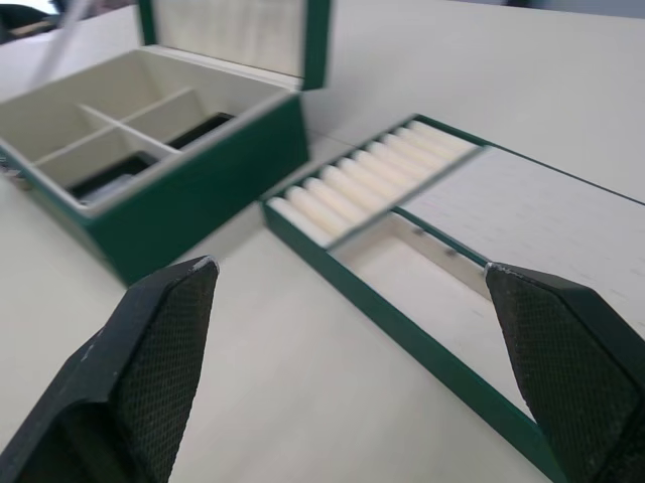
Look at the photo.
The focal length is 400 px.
71 cm — is the surface at (137, 90) closer than that to the camera? True or false? -> true
How far does the surface at (1, 247) lie from the point of view of this shot? Report lengths in cm. -> 29 cm
Please give distance of the surface at (327, 131) from the surface at (202, 59). Report lengths in cm. -> 13 cm
I'm trying to figure out if the surface at (202, 59) or the surface at (636, 265) is closer to the camera. Which? -> the surface at (636, 265)
Tell me how far into the scene the surface at (86, 270) sits, measured from the camera. Report lengths in cm. -> 26 cm
How far is the surface at (175, 39) away from the surface at (1, 247)? Report lengths in cm. -> 24 cm
Can you measure the surface at (137, 90) to the surface at (636, 265)? Report lengths in cm. -> 43 cm
The surface at (175, 39) — depth? Report lengths in cm. -> 38 cm
